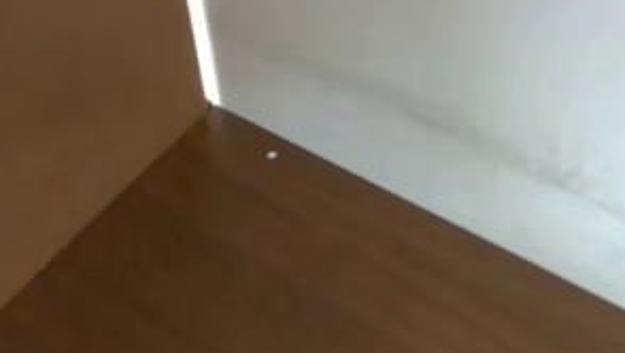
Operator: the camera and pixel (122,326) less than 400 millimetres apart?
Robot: no
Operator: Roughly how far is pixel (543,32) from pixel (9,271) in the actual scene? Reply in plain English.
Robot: ~525 millimetres
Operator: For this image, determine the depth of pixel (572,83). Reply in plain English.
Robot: About 540 millimetres.
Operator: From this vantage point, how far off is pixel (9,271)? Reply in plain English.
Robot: Around 665 millimetres.
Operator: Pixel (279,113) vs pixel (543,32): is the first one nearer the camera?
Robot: no
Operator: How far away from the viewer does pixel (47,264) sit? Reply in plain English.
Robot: Approximately 705 millimetres.
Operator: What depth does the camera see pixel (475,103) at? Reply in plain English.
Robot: The camera is 611 millimetres from pixel (475,103).
